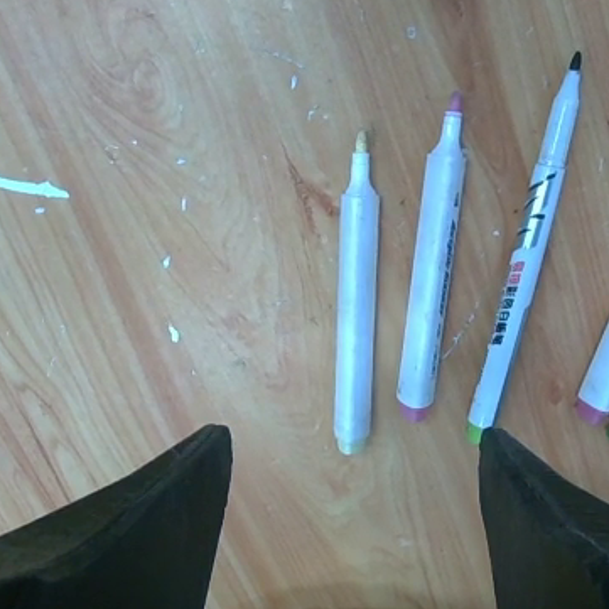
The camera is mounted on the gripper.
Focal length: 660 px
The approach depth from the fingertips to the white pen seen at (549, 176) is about 3.9 inches.
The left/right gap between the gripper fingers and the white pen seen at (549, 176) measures 2.4 inches to the right.
